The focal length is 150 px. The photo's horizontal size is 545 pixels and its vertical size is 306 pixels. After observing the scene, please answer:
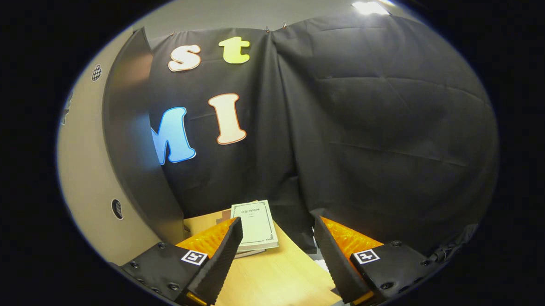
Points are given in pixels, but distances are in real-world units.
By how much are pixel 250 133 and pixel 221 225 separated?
0.734 metres

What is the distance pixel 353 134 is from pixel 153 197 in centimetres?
78.9

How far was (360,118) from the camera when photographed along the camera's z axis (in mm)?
546

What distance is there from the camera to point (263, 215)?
49.6 centimetres

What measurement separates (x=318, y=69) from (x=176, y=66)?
768 millimetres

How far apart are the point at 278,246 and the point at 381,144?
614 millimetres

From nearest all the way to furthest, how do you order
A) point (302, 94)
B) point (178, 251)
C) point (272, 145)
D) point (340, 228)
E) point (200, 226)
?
1. point (178, 251)
2. point (340, 228)
3. point (200, 226)
4. point (302, 94)
5. point (272, 145)

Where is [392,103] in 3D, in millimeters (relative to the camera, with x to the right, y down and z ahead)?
(486, -241, 428)

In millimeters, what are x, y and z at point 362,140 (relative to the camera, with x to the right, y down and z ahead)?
(390, -65, 555)

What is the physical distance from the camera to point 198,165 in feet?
2.301

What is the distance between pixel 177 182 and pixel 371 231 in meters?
1.041

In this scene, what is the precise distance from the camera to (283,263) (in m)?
0.359

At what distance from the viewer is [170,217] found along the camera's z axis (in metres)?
0.372

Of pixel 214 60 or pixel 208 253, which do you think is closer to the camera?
pixel 208 253

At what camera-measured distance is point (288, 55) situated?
700 mm

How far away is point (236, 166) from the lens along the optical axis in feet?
2.638

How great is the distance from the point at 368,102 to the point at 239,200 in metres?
0.899

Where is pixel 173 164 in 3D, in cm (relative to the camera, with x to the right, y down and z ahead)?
(-50.0, 5.8, 62.4)

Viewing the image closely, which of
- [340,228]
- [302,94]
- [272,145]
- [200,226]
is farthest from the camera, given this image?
[272,145]

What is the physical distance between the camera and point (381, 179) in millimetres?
513

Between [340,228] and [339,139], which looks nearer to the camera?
[340,228]

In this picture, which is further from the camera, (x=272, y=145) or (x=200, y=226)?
(x=272, y=145)

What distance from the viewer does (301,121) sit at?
2.331 feet
